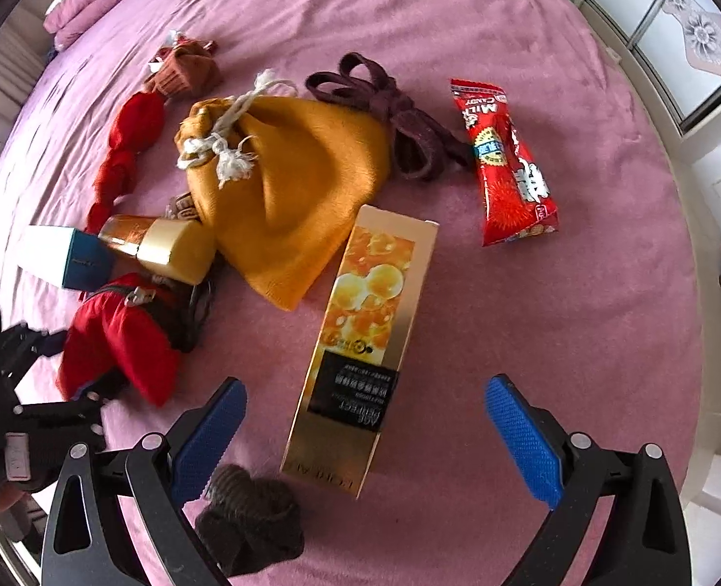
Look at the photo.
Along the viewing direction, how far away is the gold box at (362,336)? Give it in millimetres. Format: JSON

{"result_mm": 117}

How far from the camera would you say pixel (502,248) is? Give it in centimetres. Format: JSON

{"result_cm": 15.0}

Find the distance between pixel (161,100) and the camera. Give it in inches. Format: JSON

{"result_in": 7.0}

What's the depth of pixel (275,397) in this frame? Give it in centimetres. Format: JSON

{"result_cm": 15.2}

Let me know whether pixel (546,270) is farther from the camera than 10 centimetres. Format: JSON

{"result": true}

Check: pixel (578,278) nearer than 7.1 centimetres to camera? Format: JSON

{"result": false}

